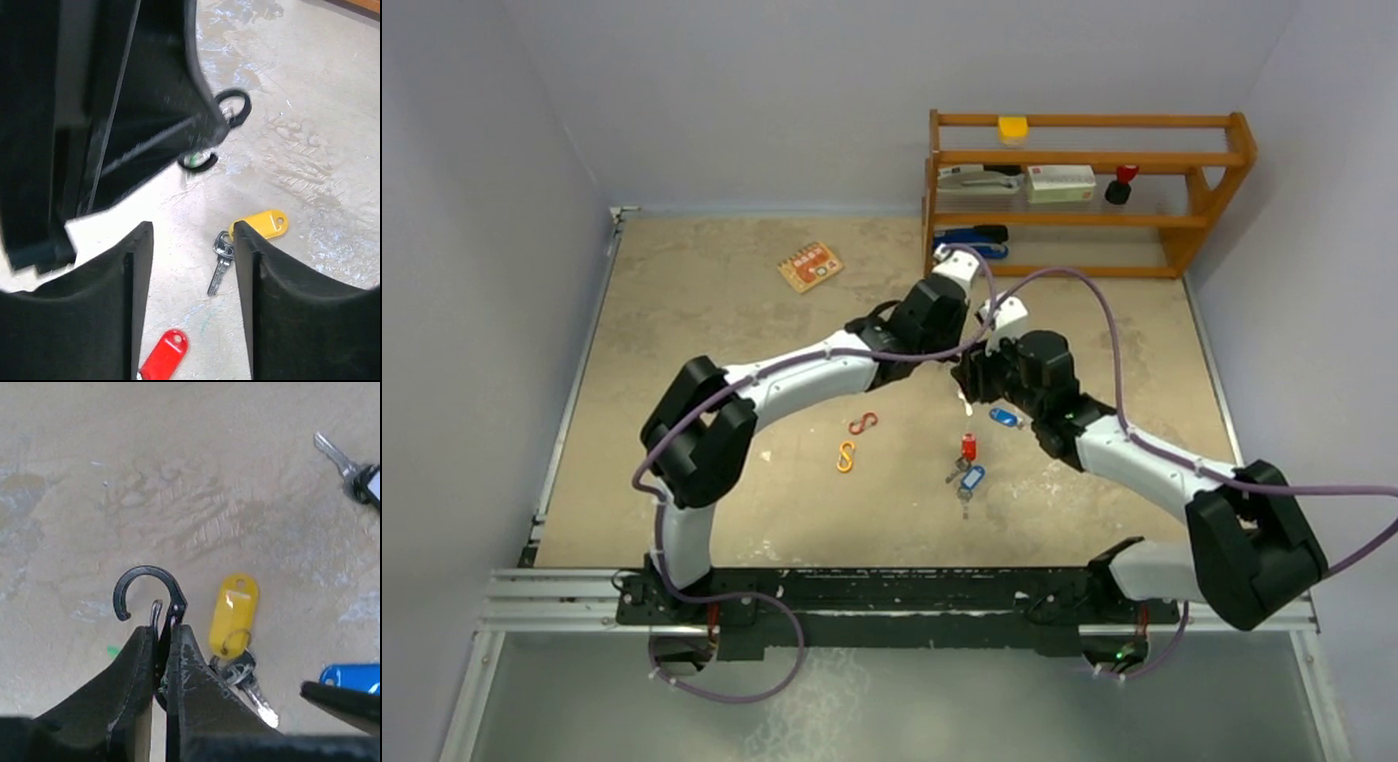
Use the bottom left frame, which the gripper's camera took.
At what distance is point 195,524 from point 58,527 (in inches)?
3.06

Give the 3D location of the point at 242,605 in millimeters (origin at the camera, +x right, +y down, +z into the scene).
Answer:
(29, 19, 269)

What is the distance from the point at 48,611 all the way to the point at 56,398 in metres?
0.124

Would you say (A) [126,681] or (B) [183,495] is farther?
(B) [183,495]

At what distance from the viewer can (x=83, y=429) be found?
271 millimetres

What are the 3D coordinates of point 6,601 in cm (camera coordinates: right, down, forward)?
(-10.1, 1.6, 25.8)

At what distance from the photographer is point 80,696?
0.291ft

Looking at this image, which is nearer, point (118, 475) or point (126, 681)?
point (126, 681)

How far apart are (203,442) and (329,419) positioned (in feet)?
0.270

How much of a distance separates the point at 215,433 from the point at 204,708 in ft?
0.740

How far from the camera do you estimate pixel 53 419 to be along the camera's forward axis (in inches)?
10.61

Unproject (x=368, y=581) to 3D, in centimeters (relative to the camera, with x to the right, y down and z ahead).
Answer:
(10.8, 0.6, 28.3)

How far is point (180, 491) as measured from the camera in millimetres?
275

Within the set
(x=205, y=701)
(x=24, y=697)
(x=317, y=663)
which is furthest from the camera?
(x=317, y=663)

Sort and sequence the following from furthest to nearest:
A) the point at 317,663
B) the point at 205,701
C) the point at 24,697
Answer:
the point at 317,663 → the point at 24,697 → the point at 205,701

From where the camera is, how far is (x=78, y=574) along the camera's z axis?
0.865 feet

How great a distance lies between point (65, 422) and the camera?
10.64 inches

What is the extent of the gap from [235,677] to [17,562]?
138 millimetres

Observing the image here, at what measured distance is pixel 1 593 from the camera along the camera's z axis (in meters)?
0.258

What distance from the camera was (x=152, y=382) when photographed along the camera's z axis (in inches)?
10.96

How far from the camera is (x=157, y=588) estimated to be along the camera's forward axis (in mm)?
269

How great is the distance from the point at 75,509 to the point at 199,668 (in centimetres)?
18.5

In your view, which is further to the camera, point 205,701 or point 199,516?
point 199,516
